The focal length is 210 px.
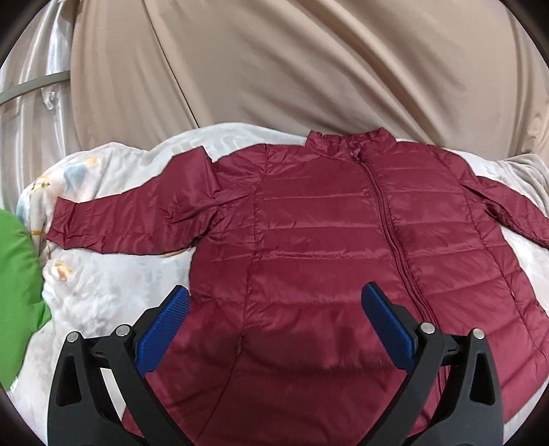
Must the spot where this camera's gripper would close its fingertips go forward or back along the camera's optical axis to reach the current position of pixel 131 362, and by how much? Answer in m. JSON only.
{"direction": "back", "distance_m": 0.083}

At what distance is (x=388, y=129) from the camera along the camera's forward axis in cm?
42.9

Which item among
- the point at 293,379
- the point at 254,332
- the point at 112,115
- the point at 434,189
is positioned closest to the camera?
the point at 293,379

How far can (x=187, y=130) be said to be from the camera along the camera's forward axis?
484 millimetres

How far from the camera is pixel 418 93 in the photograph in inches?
13.23

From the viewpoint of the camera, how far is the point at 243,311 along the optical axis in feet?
0.599

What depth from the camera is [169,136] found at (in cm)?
49.2

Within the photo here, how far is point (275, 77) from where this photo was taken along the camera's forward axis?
1.235 feet

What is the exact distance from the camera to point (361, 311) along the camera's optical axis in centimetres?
16.8

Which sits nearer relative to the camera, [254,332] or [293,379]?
[293,379]

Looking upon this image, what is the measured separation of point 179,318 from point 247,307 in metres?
0.096

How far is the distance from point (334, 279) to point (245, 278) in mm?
89

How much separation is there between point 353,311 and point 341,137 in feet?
1.286

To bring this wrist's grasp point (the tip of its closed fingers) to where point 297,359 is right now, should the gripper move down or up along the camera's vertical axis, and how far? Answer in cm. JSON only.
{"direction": "down", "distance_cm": 7.0}

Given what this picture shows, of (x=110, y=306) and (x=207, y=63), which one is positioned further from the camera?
(x=207, y=63)

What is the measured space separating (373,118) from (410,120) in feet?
0.337

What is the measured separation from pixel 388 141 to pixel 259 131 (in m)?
0.293

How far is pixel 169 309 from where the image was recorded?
8.6 centimetres

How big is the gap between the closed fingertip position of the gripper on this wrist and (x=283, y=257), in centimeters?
9.9

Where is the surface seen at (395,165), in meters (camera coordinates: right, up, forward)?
(0.210, 0.103, 0.315)

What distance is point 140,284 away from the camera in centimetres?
23.8

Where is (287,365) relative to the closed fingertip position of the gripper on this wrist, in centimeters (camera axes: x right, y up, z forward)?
(1.1, -7.4, 0.9)

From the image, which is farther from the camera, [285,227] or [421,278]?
[285,227]

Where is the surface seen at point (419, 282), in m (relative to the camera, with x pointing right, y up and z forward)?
(0.157, -0.062, 0.185)

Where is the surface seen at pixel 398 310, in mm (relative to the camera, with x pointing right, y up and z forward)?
(55, -37, 77)

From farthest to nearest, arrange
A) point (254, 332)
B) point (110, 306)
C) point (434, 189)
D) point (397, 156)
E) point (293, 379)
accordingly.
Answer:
point (397, 156)
point (434, 189)
point (110, 306)
point (254, 332)
point (293, 379)

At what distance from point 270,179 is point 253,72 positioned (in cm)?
26.2
